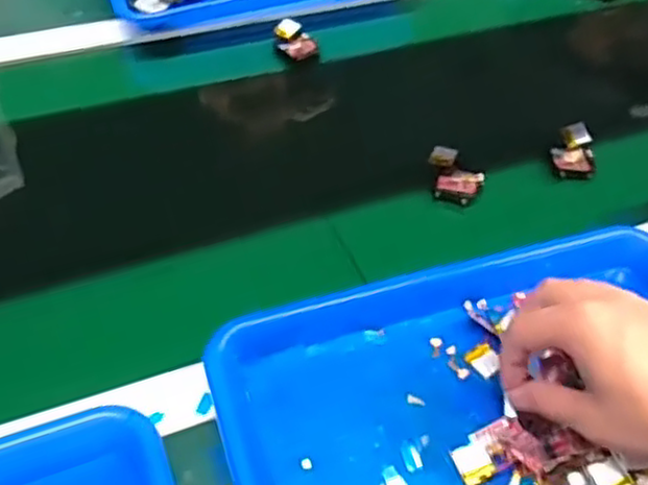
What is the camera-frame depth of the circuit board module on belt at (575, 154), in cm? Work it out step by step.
Opposite edges: (578, 122), (578, 180)
True size across the view: about 5.0 cm
Size in the image = 180 - 122 = 58 px
Focal length: about 710 px
Distance from the camera = focal length * true size / size in the image = 710 * 5.0 / 58 = 61.2 cm
